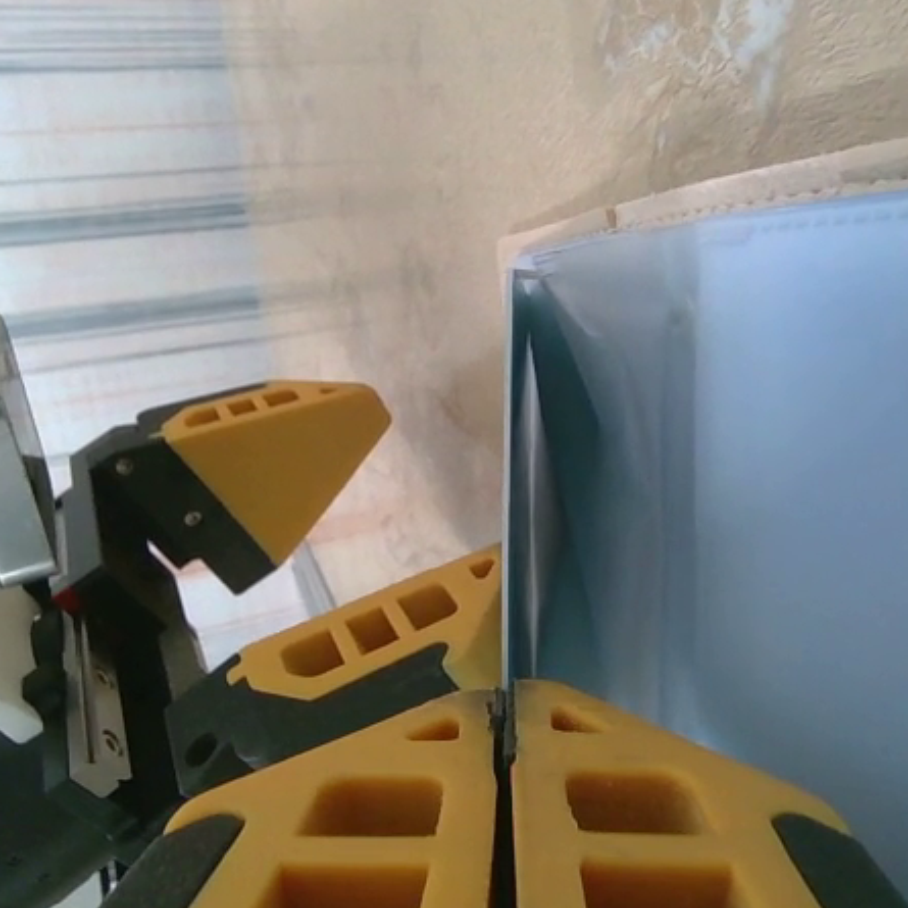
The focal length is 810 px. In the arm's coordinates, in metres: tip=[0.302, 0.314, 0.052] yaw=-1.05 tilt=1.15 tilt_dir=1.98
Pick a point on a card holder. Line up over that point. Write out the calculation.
Card holder: at (835, 458)
Going straight down, the gripper lands at: (748, 647)
Offset right in the image ≈ 0.008 m
Offset up in the image ≈ 0.031 m
Image right, in the arm's axes = (cos(yaw), sin(yaw)) = (cos(-1.05), sin(-1.05)) = (0.498, -0.867)
Image up, in the arm's axes = (-sin(yaw), cos(yaw)) = (0.867, 0.498)
Move = offset right × image right + offset up × image up = 0.008 × (0.498, -0.867) + 0.031 × (0.867, 0.498) = (0.031, 0.009) m
New position = tip + move = (0.302, 0.314) + (0.031, 0.009) = (0.333, 0.323) m
Distance to move = √(0.031² + 0.009²) = 0.032 m
Lined up before moving (within 0.02 m)? 0.032 ≥ 0.02, so no
